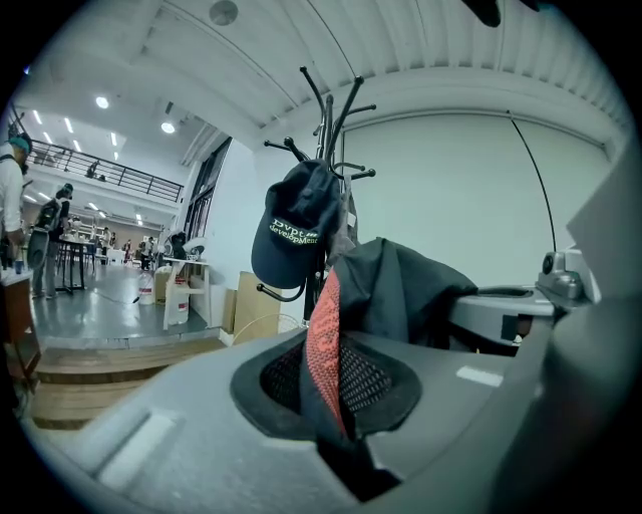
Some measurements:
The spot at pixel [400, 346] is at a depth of 7 cm.
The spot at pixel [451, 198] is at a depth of 83 cm.
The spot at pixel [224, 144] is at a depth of 363 cm.
